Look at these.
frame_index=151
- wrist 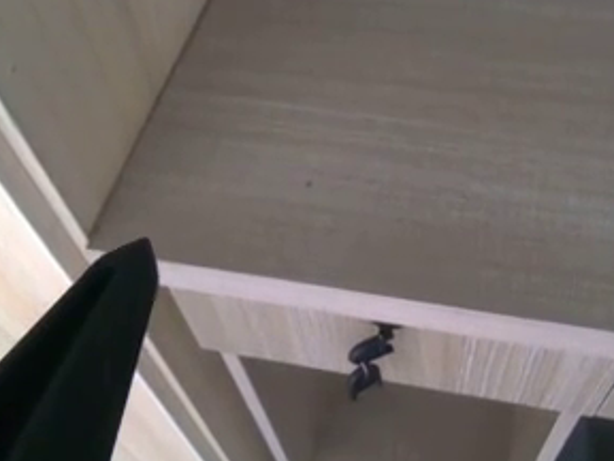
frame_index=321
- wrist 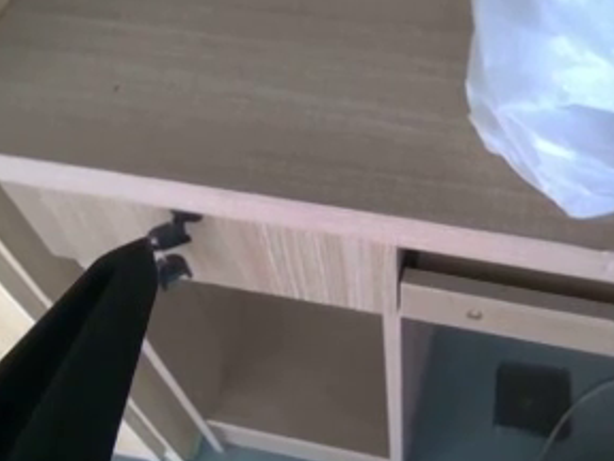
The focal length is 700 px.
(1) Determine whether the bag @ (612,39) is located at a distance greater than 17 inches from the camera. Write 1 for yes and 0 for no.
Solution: 0
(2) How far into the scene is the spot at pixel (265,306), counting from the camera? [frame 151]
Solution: 17.6 inches
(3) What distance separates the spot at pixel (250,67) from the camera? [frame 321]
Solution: 19.2 inches
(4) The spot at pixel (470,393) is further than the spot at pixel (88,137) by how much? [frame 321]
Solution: 24.0 inches
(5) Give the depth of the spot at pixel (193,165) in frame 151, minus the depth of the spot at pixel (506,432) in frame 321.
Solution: -23.0 inches
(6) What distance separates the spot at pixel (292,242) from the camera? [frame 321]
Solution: 18.9 inches
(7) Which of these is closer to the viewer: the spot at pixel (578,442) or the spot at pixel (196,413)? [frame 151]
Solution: The spot at pixel (196,413)
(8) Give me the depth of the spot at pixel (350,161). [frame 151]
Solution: 17.1 inches
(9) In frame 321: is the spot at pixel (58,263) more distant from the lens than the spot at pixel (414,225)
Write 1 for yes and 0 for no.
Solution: 1
